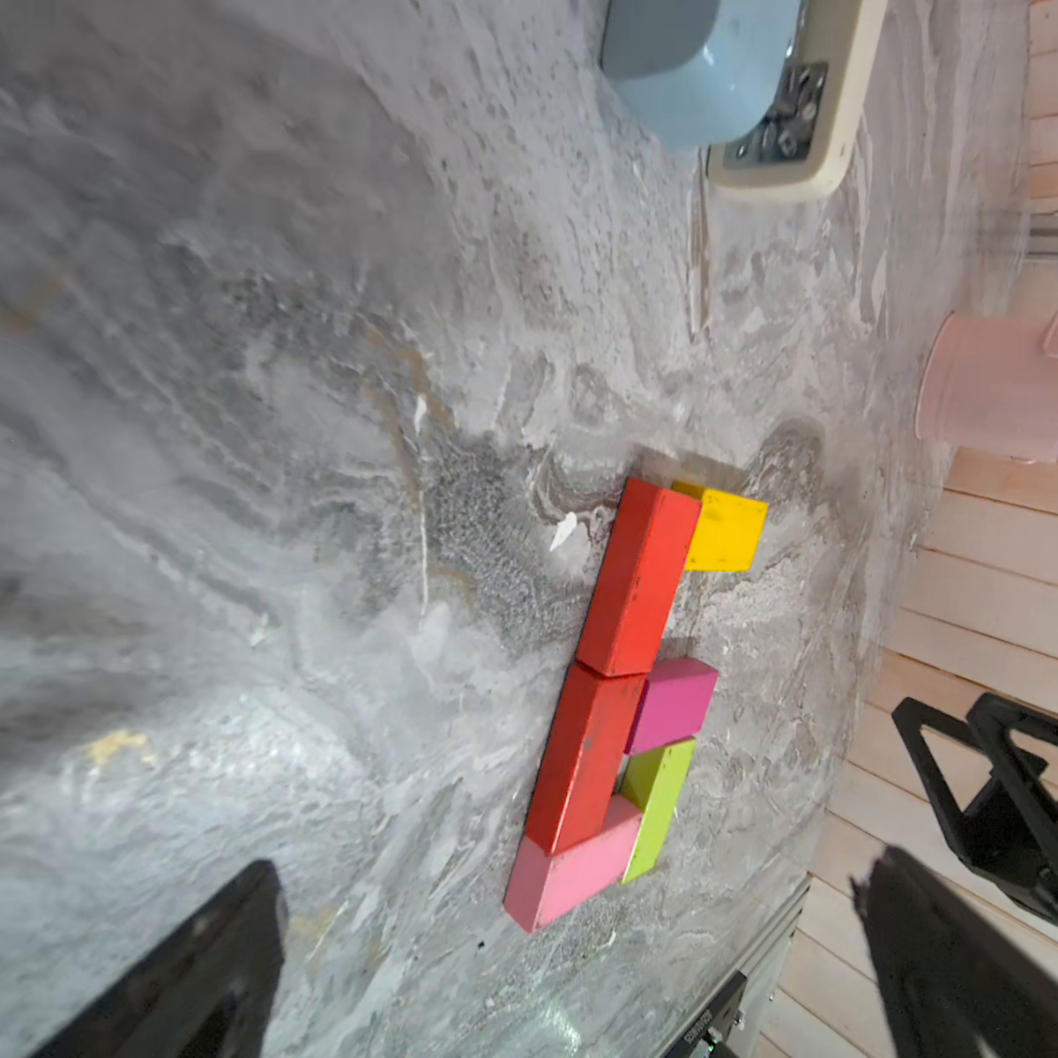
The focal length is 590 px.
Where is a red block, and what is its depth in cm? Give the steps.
Location: (653, 531)
Opposite edges: (611, 675), (665, 489)
Apparent size = sqrt((665 - 611)^2 + (675 - 489)^2) = 194 px
Real size ≈ 5.8 cm
Distance = focal length * real size / apparent size = 590 * 5.8 / 194 = 17.6 cm
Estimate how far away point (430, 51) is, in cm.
10.9
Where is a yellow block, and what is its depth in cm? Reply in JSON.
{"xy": [729, 523], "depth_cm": 22.9}
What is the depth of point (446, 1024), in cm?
20.3
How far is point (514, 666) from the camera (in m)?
0.177
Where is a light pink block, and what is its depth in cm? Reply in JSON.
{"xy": [553, 883], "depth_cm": 20.0}
